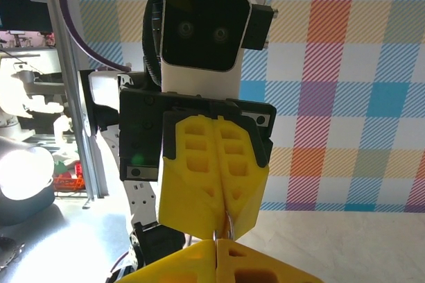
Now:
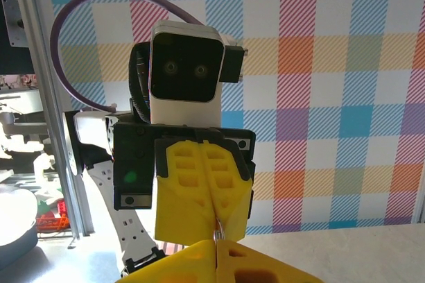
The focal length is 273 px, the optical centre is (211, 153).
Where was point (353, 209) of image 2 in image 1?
[372, 193]
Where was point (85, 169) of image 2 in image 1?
[99, 131]
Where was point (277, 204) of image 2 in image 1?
[293, 181]
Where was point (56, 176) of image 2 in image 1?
[74, 138]
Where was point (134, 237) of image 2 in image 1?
[144, 202]
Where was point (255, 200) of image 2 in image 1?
[270, 175]
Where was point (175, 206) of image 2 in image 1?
moved
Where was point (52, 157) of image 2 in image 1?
[70, 119]
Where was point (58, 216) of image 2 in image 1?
[75, 177]
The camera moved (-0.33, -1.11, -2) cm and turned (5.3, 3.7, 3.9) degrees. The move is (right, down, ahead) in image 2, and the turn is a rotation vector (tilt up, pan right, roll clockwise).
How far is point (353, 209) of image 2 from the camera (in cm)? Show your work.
In image 1: (372, 193)
Lens distortion: small
With the camera's turn undone = (372, 193) rotated by (-5.3, -3.7, -3.9) degrees = (354, 207)
Parallax in y = 207 - 209 = -2 px, too small to triangulate
Depth: about 81.7 cm
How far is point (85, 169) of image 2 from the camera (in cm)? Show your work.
In image 1: (99, 131)
Lens distortion: small
With the camera's turn undone = (99, 131) rotated by (-5.3, -3.7, -3.9) degrees = (78, 164)
Parallax in x = 78 - 85 = -7 px, too small to triangulate
Depth: about 49.4 cm
